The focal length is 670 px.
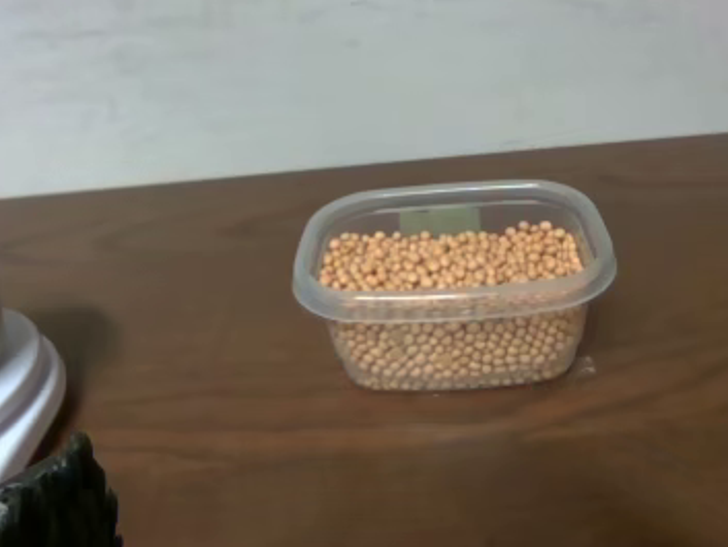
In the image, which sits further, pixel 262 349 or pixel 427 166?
pixel 427 166

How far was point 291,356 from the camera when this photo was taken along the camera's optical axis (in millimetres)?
396

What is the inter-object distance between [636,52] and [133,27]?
425mm

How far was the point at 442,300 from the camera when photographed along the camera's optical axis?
0.301 metres

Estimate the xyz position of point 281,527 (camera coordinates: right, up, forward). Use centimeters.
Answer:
(-3.5, -11.0, 29.7)

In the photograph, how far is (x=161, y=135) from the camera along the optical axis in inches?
24.08

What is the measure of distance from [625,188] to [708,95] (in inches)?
5.92

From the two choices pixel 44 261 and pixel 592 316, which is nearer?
pixel 592 316

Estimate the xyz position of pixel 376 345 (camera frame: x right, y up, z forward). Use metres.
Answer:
(0.007, -0.035, 0.328)

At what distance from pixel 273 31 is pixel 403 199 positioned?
9.81 inches

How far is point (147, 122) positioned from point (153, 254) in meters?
0.145

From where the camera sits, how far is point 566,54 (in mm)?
563

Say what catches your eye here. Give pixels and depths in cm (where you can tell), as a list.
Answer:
- beans [450,256]: 35.9 cm
- clear tub [454,354]

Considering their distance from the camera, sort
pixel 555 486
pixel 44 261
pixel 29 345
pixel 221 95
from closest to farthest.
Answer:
pixel 555 486 → pixel 29 345 → pixel 44 261 → pixel 221 95

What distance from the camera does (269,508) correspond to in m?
0.306

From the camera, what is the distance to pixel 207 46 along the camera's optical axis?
0.569 m

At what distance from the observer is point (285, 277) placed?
0.471 metres

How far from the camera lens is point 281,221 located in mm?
543
